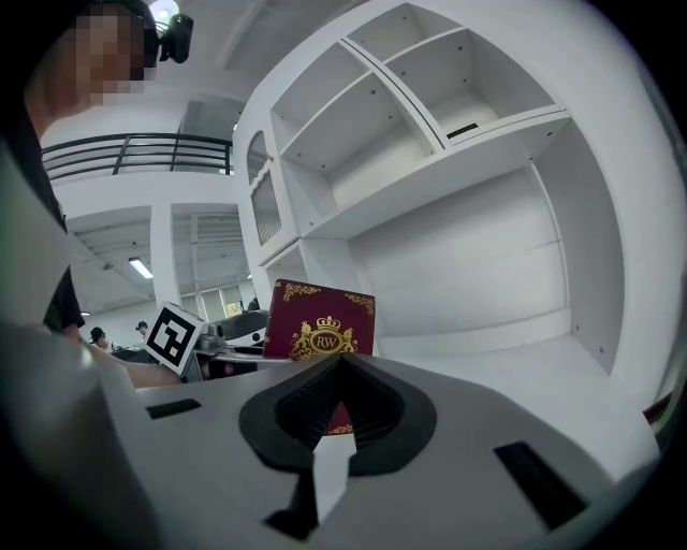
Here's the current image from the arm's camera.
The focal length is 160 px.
Report the depth value at the surface at (450, 233). (Unit: cm)

45.1

Between the surface at (403, 317) and the surface at (201, 191), what's closest to the camera?

surface at (403, 317)

Quick one: depth of the surface at (298, 227)? (Unit: cm)

46.8

